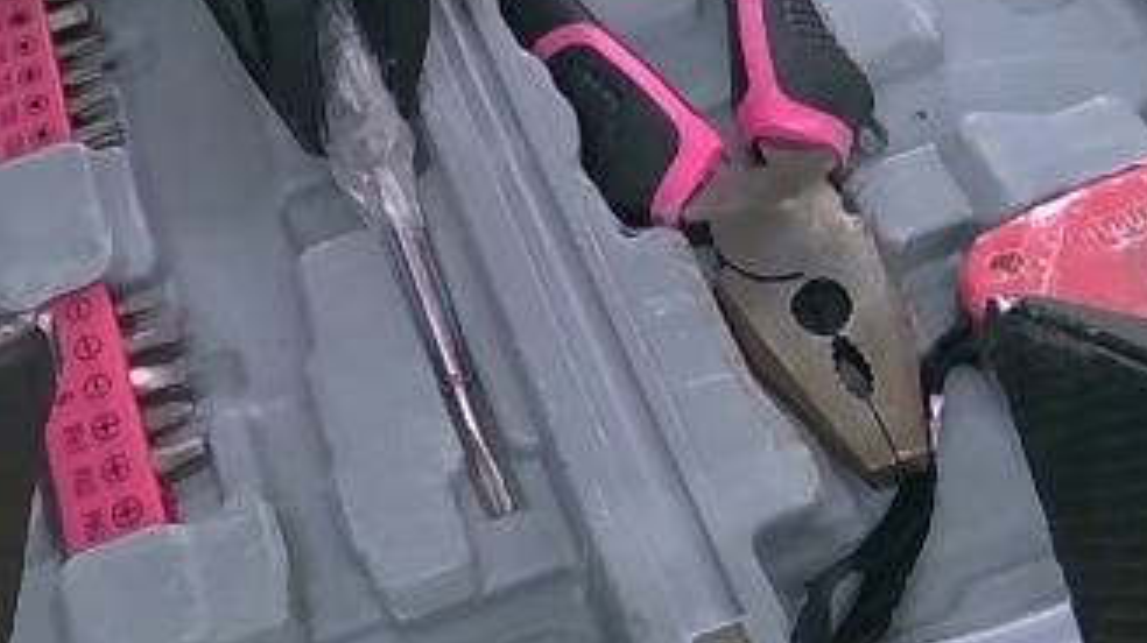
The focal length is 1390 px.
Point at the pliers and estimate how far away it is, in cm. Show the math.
Location: (816, 305)
Edge pixels: (599, 191), (858, 70)
Size in the image = sqrt((858 - 599)^2 + (191 - 70)^2) = 286 px
Actual size ≈ 4.8 cm
Distance = focal length * actual size / size in the image = 1390 * 4.8 / 286 = 23.3 cm
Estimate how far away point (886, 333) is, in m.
0.213
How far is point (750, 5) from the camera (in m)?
0.241
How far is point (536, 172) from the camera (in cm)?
23.5
